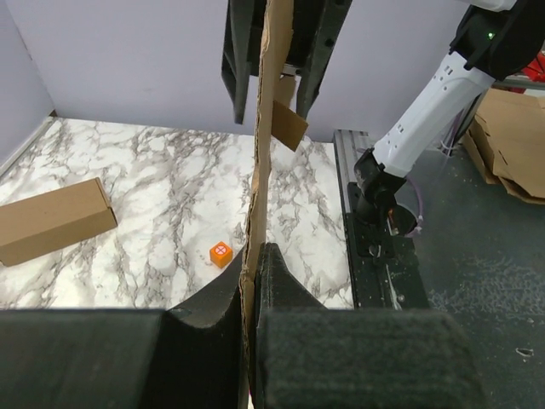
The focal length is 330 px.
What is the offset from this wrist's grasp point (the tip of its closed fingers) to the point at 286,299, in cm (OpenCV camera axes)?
(1.0, 0.4, -6.5)

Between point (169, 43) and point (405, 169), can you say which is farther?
point (169, 43)

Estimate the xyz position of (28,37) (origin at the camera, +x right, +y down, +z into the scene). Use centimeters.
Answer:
(-56.1, -38.8, 75.0)

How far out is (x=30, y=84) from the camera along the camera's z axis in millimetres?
782

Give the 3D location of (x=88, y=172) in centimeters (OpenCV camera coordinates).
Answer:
(-40.2, -7.8, 71.4)

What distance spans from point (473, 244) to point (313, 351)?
2.455 feet

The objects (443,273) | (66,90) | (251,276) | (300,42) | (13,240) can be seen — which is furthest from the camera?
(66,90)

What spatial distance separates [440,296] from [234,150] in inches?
21.20

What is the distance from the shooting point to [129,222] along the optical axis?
2.071 feet

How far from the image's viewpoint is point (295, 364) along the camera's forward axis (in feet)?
0.099

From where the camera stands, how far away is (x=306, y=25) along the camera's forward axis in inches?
11.67

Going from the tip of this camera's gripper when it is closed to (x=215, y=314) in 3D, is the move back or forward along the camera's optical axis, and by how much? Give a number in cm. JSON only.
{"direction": "back", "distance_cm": 7.7}

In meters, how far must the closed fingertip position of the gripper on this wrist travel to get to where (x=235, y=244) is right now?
0.470

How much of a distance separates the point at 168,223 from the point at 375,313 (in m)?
0.642

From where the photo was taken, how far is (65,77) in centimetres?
81.6

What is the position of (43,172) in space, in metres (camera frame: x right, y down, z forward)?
(-0.496, -0.078, 0.704)

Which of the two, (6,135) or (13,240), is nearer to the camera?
(13,240)

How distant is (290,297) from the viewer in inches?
3.35

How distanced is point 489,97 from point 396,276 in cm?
78.6

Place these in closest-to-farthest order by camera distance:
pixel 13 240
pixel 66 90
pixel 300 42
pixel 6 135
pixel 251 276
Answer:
pixel 251 276 < pixel 300 42 < pixel 13 240 < pixel 6 135 < pixel 66 90

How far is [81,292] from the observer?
1.728ft

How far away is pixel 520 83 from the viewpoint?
1.147 meters

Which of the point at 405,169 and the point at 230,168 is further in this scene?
the point at 230,168

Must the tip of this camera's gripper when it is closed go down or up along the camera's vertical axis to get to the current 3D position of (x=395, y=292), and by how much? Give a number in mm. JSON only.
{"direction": "down", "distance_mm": 126}

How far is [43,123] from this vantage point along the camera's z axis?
82.7 cm

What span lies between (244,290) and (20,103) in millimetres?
918

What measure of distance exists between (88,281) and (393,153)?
1.773 feet
